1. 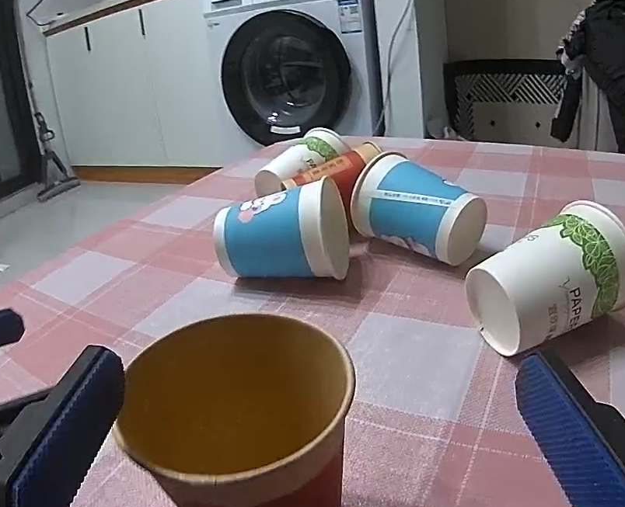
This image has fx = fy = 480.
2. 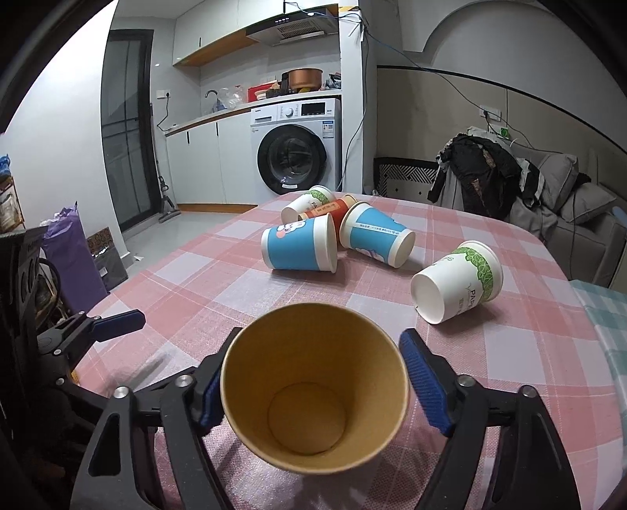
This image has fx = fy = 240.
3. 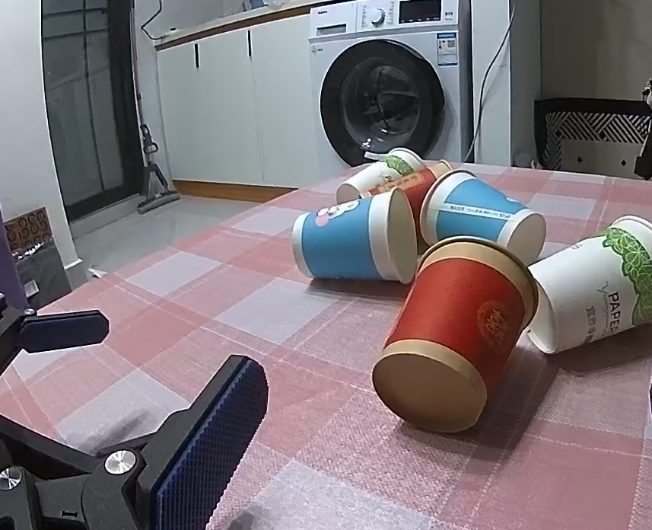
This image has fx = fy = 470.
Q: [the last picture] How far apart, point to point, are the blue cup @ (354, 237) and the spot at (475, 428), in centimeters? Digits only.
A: 17.0
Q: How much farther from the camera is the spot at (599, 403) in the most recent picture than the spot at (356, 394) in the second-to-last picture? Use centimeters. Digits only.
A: 8.6
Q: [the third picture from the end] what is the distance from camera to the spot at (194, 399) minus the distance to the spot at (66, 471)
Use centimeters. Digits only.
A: 8.6
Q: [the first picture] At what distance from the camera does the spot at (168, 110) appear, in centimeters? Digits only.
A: 193.0
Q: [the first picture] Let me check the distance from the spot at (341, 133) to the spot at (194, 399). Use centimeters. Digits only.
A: 145.8
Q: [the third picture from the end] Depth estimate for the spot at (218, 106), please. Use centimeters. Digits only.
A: 178.6
